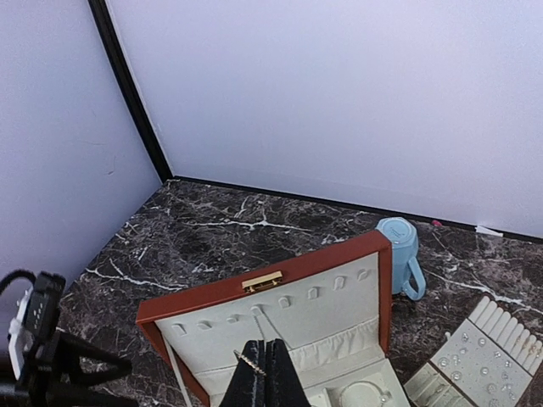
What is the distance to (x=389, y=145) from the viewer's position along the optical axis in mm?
489

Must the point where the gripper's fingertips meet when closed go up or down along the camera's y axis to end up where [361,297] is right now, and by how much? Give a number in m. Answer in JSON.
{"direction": "down", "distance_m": 0.043}

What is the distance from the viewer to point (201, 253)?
0.568m

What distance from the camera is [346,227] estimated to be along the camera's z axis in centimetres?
54.8

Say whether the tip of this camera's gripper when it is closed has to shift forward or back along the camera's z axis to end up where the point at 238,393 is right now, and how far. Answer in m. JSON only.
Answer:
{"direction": "back", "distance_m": 0.032}

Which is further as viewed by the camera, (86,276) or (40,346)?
(86,276)

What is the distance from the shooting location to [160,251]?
59.4 cm

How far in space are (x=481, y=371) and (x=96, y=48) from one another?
38.45 inches

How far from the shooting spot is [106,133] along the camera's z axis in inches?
25.79

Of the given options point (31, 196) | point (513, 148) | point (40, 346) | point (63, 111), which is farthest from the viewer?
point (63, 111)

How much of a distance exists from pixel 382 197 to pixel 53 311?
0.577m

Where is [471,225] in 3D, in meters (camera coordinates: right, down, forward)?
(0.423, 0.044, 0.488)

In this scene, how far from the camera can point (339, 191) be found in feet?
2.014

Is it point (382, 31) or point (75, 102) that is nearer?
point (382, 31)

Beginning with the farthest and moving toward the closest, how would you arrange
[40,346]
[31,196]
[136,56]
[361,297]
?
1. [136,56]
2. [31,196]
3. [361,297]
4. [40,346]

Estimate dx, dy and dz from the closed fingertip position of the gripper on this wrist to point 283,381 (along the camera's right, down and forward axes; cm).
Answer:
(0.5, -0.6, -2.7)

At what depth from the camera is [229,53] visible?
50.8cm

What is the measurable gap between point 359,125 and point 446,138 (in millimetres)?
161

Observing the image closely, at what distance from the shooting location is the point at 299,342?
28.8cm

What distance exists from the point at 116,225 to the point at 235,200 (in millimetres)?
350

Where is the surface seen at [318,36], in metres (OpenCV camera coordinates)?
(0.090, -0.275, 0.416)

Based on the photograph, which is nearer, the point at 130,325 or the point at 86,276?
the point at 130,325

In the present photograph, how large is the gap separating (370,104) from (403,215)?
0.240m

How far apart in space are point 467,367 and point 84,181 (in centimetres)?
83.9

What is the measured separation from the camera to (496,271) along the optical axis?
390 mm

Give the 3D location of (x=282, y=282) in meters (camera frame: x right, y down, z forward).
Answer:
(0.015, 0.062, 0.226)

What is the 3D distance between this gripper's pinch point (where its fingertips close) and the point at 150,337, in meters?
0.183
